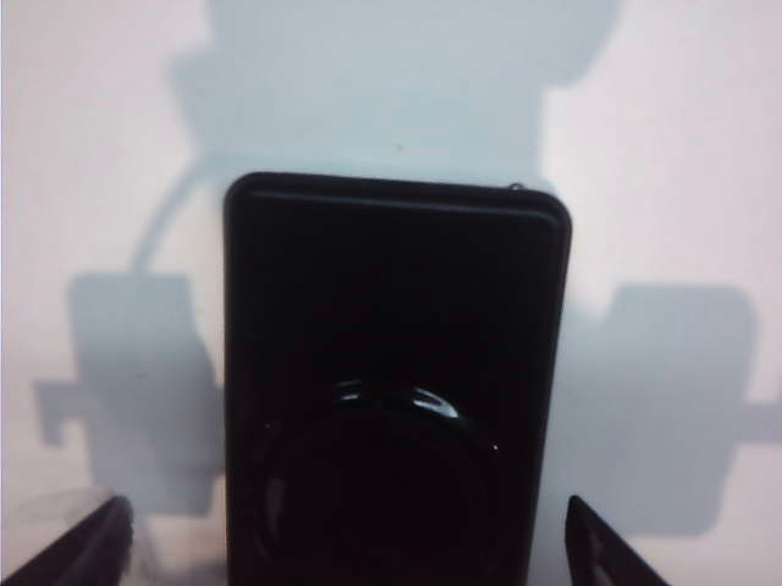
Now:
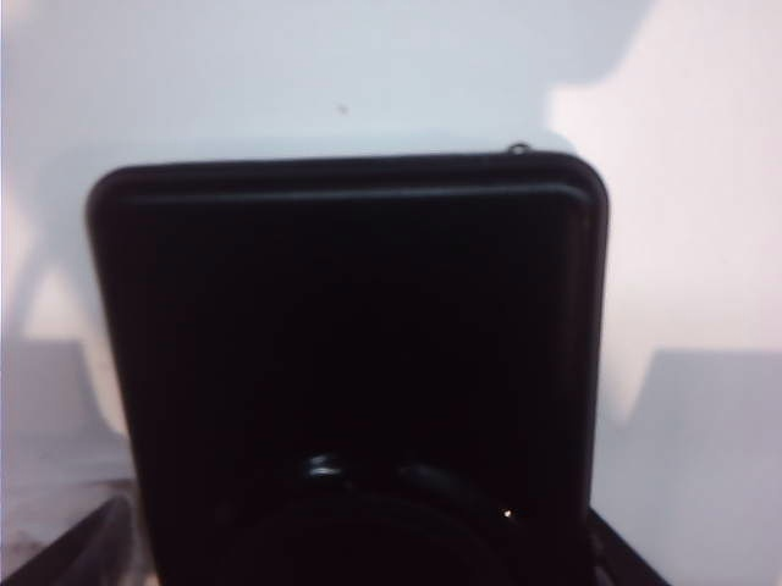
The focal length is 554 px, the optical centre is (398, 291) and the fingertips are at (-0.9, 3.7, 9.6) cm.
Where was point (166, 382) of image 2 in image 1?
[260, 317]
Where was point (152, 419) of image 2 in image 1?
[246, 343]
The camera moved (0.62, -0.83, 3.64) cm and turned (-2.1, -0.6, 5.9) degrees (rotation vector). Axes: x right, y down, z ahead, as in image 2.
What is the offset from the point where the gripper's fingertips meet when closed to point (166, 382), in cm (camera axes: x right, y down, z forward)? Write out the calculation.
In image 1: (260, 317)
Lens distortion: small
With the camera's turn undone = (260, 317) rotated by (2.1, 0.6, -5.9) degrees = (269, 310)
Parallax in x = 269 - 166 = 103 px
Pixels from centre = 269 - 398 = -129 px
Depth = (focal length * move right - pixels from centre * move ahead) / parallax = (554 * 0.62 - (-129) * 3.64) / 103 = (343.48 - (-469.56)) / 103 = 813.04 / 103 = 7.9 cm
Right of the camera = (x - centre x) * depth / focal length = (166 - 398) * 7.9 / 554 = -3.3 cm
Down from the camera = (y - centre y) * depth / focal length = (382 - 291) * 7.9 / 554 = 1.3 cm
Offset = (right, down, depth) - fingertips = (-3.3, 1.3, 7.9) - (-0.9, 3.7, 9.6) = (-2.4, -2.4, -1.7) cm
Between the fingers? no
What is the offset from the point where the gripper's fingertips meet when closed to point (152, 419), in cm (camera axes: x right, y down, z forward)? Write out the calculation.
In image 1: (246, 343)
Lens distortion: small
With the camera's turn undone = (246, 343) rotated by (2.1, 0.6, -5.9) degrees = (258, 337)
Parallax in x = 258 - 152 = 106 px
Pixels from centre = 258 - 398 = -140 px
Depth = (focal length * move right - pixels from centre * move ahead) / parallax = (554 * 0.62 - (-140) * 3.64) / 106 = (343.48 - (-509.6)) / 106 = 853.08 / 106 = 8.0 cm
Right of the camera = (x - centre x) * depth / focal length = (152 - 398) * 8.0 / 554 = -3.6 cm
Down from the camera = (y - centre y) * depth / focal length = (419 - 291) * 8.0 / 554 = 1.8 cm
Offset = (right, down, depth) - fingertips = (-3.6, 1.8, 8.0) - (-0.9, 3.7, 9.6) = (-2.7, -1.9, -1.6) cm
Between the fingers? no
